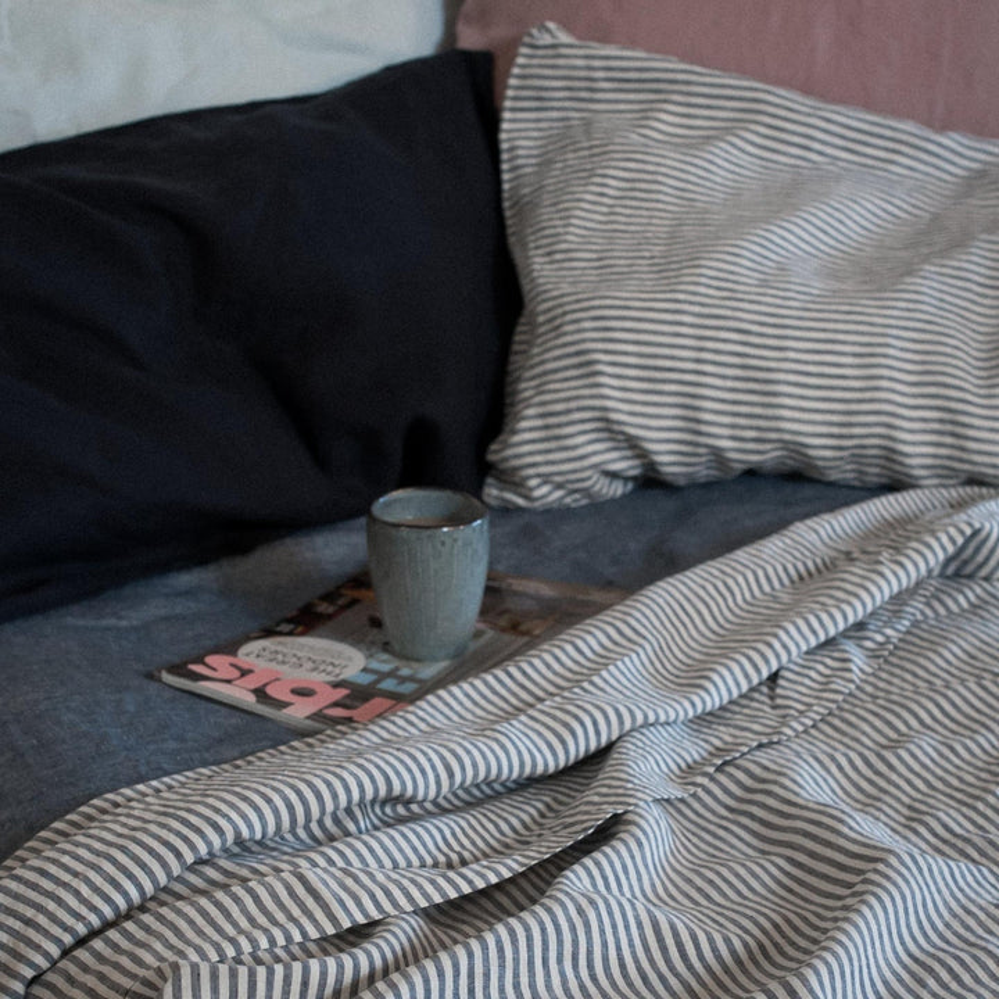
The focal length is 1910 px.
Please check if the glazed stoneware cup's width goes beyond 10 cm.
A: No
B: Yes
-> A
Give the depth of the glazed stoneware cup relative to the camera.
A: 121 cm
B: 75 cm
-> A
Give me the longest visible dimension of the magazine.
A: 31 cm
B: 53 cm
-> A
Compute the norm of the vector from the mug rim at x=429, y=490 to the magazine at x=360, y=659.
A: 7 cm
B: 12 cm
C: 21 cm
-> B
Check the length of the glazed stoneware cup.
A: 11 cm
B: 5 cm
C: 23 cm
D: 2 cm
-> A
